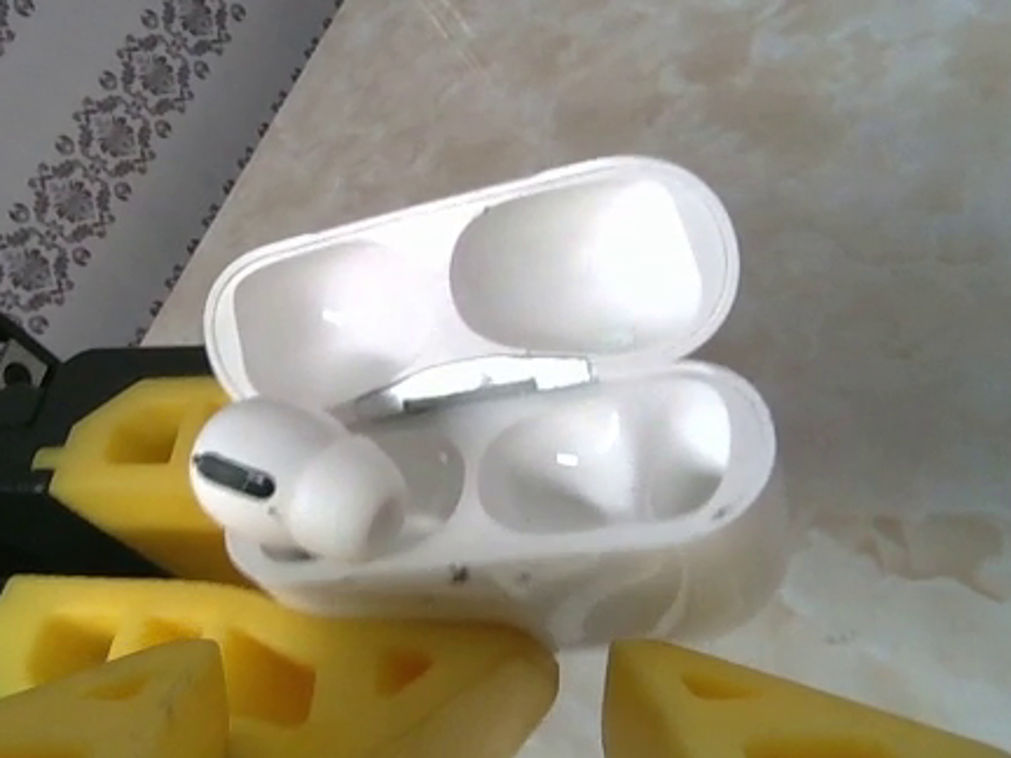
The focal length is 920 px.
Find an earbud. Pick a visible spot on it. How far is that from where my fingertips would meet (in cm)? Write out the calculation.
Where the fingertips would meet: pixel (416, 685), depth: about 9.3 cm
Earbud: pixel (282, 478), depth: about 9.1 cm
Ahead = object depth - fingertip depth = 9.1 - 9.3 = -0.2 cm
Right of the fingertips: about -1.3 cm
Down from the fingertips: about -2.1 cm
Total distance = sqrt(ahead^2 + right^2 + down^2) = sqrt((-0.2)^2 + (-1.3)^2 + (-2.1)^2) = 2.5 cm
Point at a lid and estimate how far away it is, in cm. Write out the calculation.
Location: (604, 258)
Edges: (206, 348), (736, 242)
Apparent span = sqrt((736 - 206)^2 + (348 - 242)^2) = 540 px
True span: about 6.0 cm
Distance from the camera = focal length * true span / apparent span = 920 * 6.0 / 540 = 10.2 cm
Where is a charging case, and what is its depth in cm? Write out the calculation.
Location: (609, 508)
Edges: (459, 196), (520, 625)
Apparent span = sqrt((520 - 459)^2 + (625 - 196)^2) = 433 px
True span: about 4.5 cm
Distance from the camera = focal length * true span / apparent span = 920 * 4.5 / 433 = 9.6 cm
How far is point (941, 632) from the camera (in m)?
0.298
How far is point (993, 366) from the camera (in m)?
0.330
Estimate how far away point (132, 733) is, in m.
0.071
